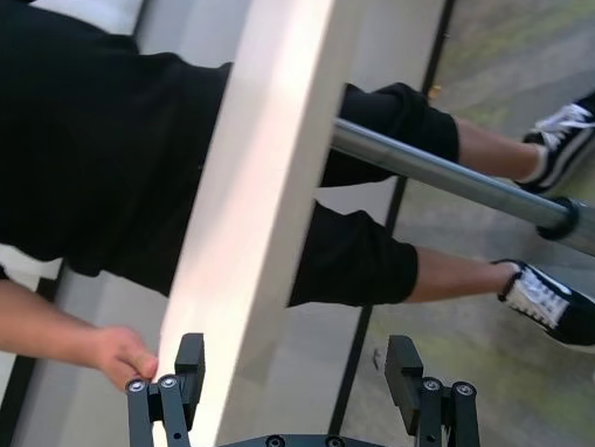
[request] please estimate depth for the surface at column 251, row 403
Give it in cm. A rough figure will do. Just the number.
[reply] 21
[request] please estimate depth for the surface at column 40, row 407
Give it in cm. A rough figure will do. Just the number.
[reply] 126
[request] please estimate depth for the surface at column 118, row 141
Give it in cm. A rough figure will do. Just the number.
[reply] 58
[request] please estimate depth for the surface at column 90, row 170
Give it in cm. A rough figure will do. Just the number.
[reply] 58
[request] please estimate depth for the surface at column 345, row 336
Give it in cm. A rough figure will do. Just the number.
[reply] 164
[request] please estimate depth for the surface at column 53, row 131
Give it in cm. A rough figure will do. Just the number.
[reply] 55
